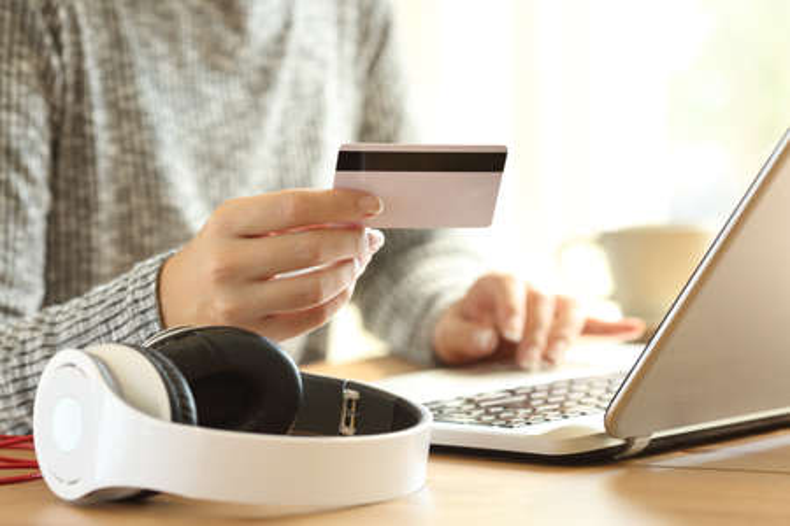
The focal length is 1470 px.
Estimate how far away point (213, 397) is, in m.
0.679
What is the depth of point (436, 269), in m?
1.392
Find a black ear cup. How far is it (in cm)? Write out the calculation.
Pixel: (236, 377)
Endpoints: (164, 339), (295, 412)
Apparent size = √((295 − 164)² + (412 − 339)²) = 150 px
Physical size ≈ 7.0 cm
Depth = focal length × physical size / apparent size = 1470 × 7.0 / 150 = 68.6 cm
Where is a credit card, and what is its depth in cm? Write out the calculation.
Pixel: (425, 183)
Endpoints: (336, 174), (497, 190)
Apparent size = √((497 − 336)² + (190 − 174)²) = 162 px
Physical size ≈ 8.0 cm
Depth = focal length × physical size / apparent size = 1470 × 8.0 / 162 = 72.6 cm
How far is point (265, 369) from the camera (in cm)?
68.1
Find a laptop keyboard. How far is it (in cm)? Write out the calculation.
Pixel: (529, 404)
Endpoints: (434, 416), (617, 390)
Apparent size = √((617 − 434)² + (416 − 390)²) = 185 px
Physical size ≈ 10.5 cm
Depth = focal length × physical size / apparent size = 1470 × 10.5 / 185 = 83.4 cm
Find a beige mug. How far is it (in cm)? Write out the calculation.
Pixel: (650, 265)
Endpoints: (611, 295), (704, 228)
Apparent size = √((704 − 611)² + (295 − 228)²) = 115 px
Physical size ≈ 9.7 cm
Depth = focal length × physical size / apparent size = 1470 × 9.7 / 115 = 124.0 cm
